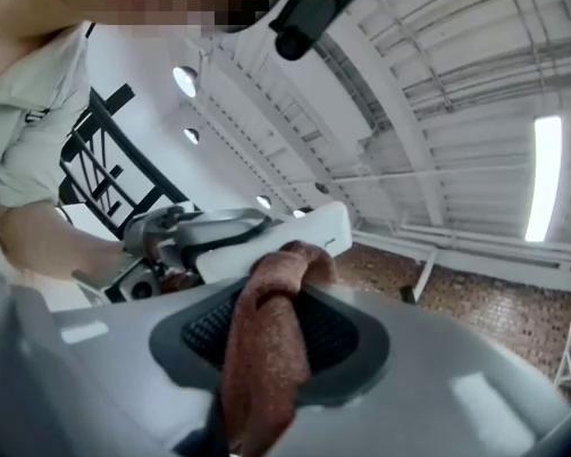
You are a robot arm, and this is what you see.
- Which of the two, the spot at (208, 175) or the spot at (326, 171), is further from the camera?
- The spot at (208, 175)
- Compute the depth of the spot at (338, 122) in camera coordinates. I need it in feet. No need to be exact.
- ~6 feet
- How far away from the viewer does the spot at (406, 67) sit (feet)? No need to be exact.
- ~3 feet
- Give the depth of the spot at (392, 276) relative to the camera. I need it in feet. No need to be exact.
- ~8 feet
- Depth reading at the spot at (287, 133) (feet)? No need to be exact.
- ~9 feet
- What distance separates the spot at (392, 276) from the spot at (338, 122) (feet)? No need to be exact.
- ~8 feet
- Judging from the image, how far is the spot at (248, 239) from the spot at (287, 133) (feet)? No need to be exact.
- ~10 feet
